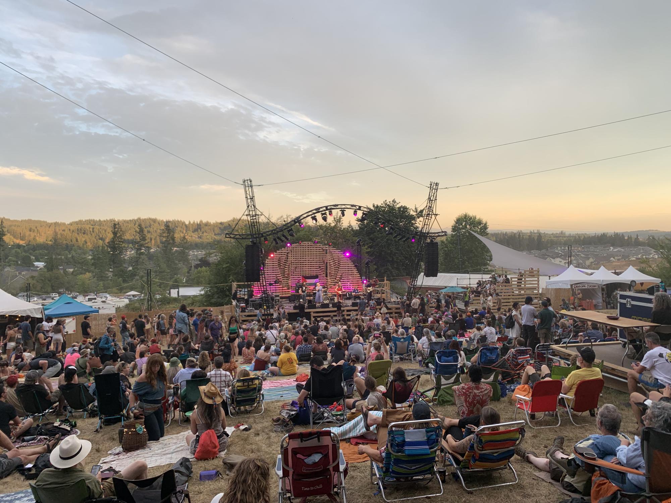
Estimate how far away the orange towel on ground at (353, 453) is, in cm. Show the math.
Opposite edges: (340, 440), (362, 462)
Actual span: about 33.0 cm
Span in pixels = sqrt((362 - 340)^2 + (462 - 440)^2) = 31 px
Focal length: about 420 px
Depth = focal length * actual span / span in pixels = 420 * 33.0 / 31 = 447.1 cm
